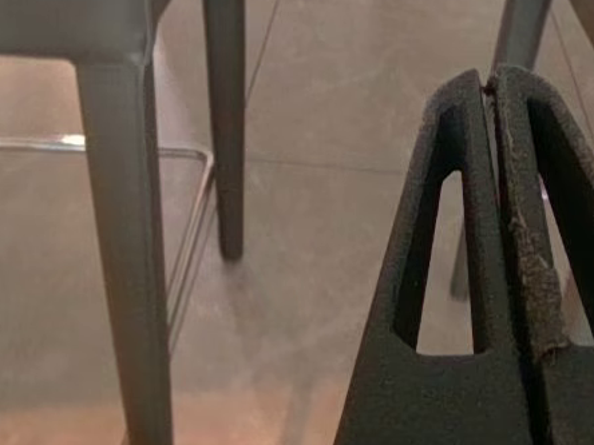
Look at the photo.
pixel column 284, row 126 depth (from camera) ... 1.45 meters.
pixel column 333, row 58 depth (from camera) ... 1.64 meters.
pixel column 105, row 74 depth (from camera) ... 0.54 meters.
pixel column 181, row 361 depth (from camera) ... 1.06 meters.
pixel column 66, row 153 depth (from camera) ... 1.37 meters.
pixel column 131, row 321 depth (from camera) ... 0.67 meters.
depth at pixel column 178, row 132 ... 1.44 meters.
